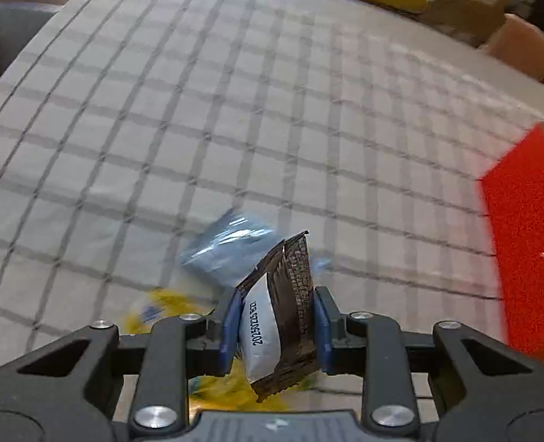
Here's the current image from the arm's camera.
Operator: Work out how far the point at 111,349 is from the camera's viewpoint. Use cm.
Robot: Approximately 8.6 cm.
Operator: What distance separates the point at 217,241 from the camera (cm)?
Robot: Approximately 28.5 cm.
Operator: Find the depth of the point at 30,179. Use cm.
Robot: Approximately 27.4 cm.
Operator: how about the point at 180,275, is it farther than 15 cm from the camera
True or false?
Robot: True.
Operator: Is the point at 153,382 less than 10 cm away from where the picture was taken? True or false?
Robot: True.
